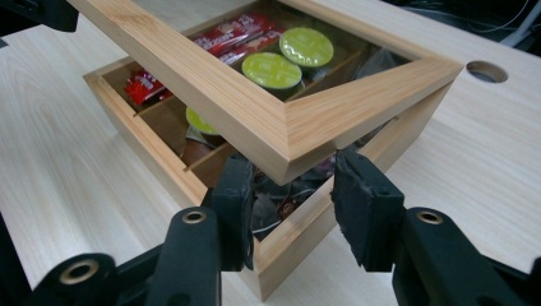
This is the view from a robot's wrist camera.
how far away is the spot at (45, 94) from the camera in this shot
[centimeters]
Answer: It's roughly 33.7 centimeters from the lens.
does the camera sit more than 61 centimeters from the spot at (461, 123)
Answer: no
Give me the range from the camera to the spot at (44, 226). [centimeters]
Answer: Somewhere near 23.2 centimeters.
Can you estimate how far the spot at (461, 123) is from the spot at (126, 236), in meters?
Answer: ~0.356 meters
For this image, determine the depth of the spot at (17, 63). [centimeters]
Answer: Roughly 37.9 centimeters from the viewpoint.
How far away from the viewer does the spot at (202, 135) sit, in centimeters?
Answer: Close to 20.6 centimeters.
